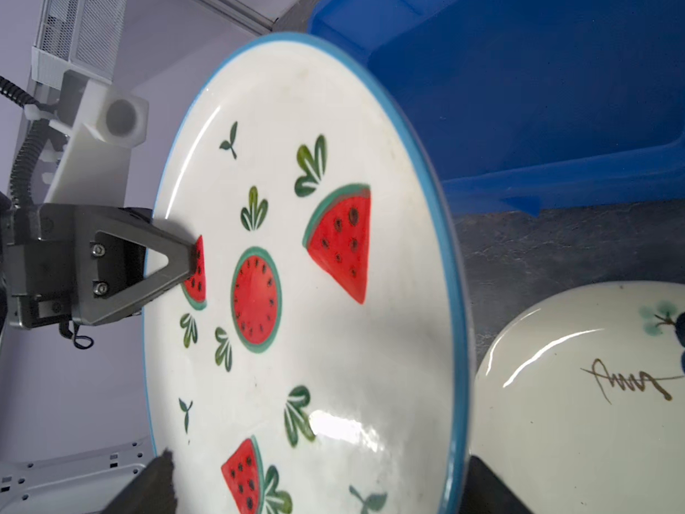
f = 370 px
1. Quick one: fingertip distance to the plate at (x=295, y=318) (cm)?
5.2
